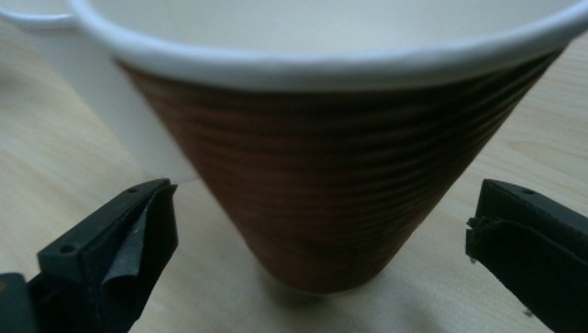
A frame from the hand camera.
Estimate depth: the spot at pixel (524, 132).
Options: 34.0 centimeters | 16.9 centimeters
16.9 centimeters
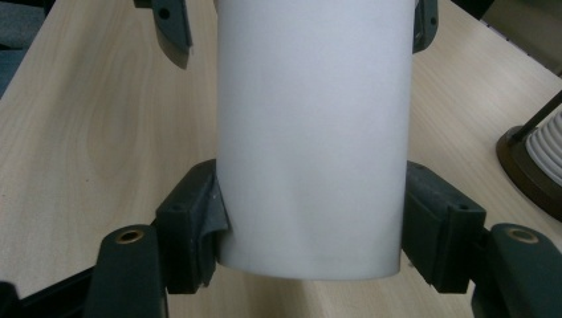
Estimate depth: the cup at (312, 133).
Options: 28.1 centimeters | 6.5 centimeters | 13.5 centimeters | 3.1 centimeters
6.5 centimeters
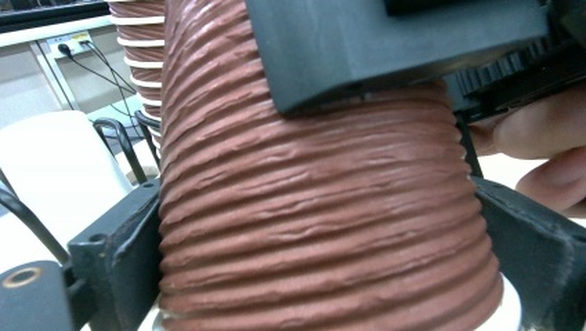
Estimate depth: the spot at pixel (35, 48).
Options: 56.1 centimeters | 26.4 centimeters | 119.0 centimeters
119.0 centimeters
